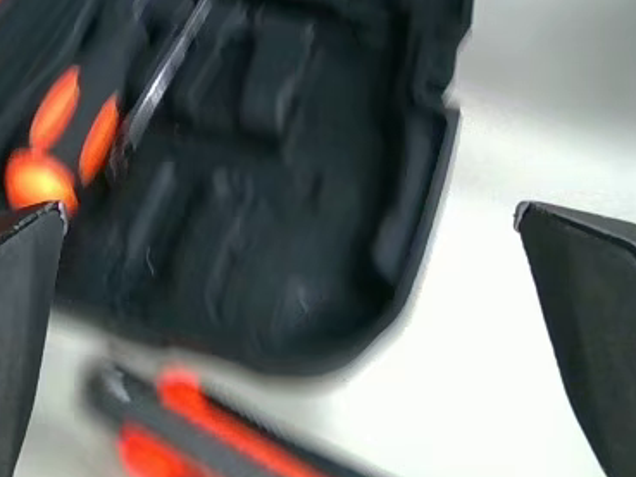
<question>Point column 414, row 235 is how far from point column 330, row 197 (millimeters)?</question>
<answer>25 millimeters</answer>
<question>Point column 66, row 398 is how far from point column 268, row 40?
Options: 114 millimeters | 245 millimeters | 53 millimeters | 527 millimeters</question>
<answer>114 millimeters</answer>
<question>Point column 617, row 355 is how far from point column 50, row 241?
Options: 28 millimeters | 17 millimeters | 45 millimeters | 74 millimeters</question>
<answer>74 millimeters</answer>
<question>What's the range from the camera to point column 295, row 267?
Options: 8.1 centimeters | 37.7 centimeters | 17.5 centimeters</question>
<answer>17.5 centimeters</answer>
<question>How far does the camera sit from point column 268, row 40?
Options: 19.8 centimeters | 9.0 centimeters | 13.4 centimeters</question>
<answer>19.8 centimeters</answer>
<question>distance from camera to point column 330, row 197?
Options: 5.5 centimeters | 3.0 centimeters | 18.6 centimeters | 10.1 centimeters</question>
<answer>18.6 centimeters</answer>
